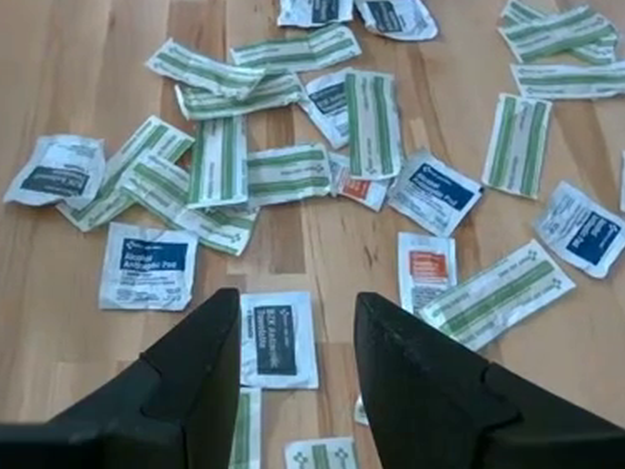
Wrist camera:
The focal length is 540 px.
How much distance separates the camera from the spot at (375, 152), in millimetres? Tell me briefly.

Around 347 mm.

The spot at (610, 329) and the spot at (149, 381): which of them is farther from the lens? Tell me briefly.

It would be the spot at (610, 329).

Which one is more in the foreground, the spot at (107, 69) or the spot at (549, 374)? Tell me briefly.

The spot at (549, 374), by the look of it.

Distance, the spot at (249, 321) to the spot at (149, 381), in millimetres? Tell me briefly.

Approximately 216 mm.

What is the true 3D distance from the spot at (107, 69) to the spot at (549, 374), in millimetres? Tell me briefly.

Close to 329 mm.

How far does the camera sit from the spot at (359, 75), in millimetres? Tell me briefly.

Depth: 377 mm.

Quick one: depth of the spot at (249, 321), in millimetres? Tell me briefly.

Approximately 281 mm.

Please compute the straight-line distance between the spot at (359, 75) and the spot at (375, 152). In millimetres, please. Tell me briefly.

The distance is about 66 mm.

